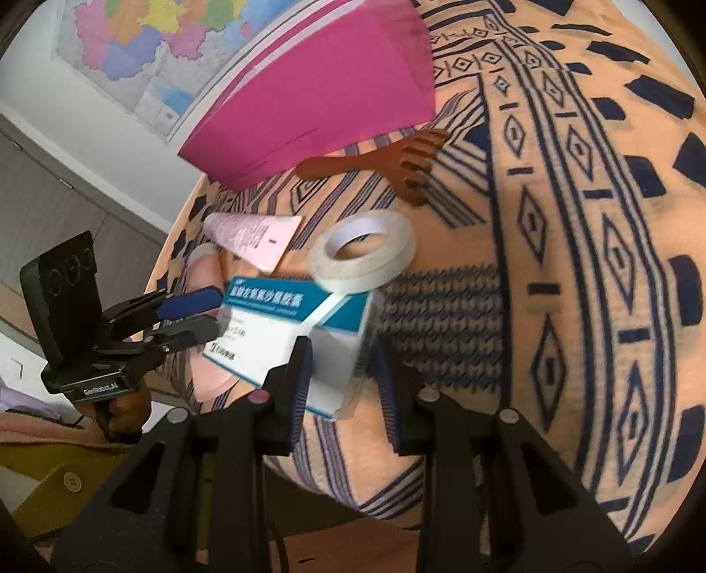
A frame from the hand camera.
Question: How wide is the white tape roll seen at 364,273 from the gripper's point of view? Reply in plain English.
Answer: Just about 5.7 cm.

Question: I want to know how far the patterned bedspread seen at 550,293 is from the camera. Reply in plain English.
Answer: Roughly 8.8 cm.

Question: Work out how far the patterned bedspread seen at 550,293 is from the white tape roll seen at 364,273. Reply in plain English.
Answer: Straight line: 8.5 cm.

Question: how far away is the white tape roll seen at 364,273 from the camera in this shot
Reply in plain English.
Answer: The camera is 12.5 cm from the white tape roll seen at 364,273.

